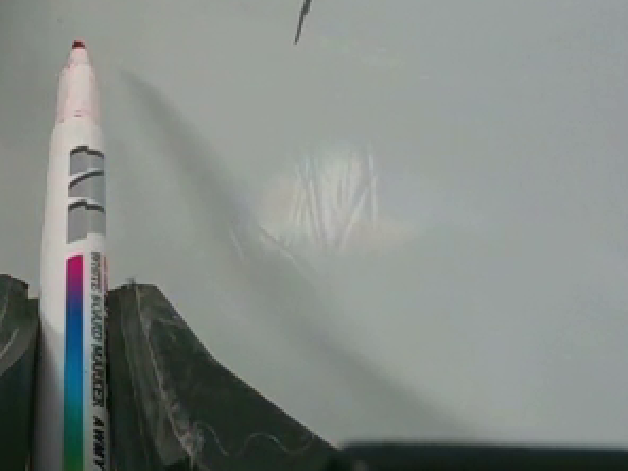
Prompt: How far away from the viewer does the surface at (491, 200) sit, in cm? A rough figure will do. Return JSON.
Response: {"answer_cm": 18}

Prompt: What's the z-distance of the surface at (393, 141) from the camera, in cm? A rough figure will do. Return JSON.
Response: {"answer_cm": 18}

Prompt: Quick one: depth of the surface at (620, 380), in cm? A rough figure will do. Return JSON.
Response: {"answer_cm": 18}

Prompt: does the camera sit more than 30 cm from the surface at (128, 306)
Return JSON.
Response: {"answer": false}

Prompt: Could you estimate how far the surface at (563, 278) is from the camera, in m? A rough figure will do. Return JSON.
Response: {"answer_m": 0.18}

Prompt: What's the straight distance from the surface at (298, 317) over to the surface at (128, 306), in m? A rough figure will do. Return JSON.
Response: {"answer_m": 0.08}

